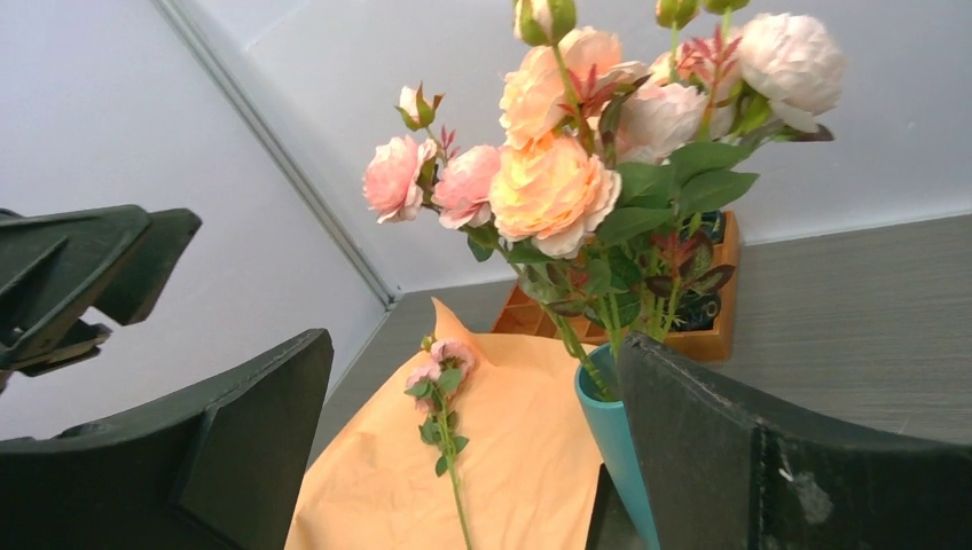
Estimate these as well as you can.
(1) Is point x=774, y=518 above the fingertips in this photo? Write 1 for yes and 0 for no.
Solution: 0
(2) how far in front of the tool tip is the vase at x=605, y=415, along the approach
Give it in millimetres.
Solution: around 73 millimetres
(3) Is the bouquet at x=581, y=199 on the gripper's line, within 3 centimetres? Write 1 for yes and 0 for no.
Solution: 0
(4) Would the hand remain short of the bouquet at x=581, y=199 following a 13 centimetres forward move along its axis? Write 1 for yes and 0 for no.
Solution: 0
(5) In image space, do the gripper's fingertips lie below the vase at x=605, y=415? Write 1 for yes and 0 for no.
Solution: 0
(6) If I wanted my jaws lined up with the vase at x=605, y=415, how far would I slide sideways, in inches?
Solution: right by 3.7 inches
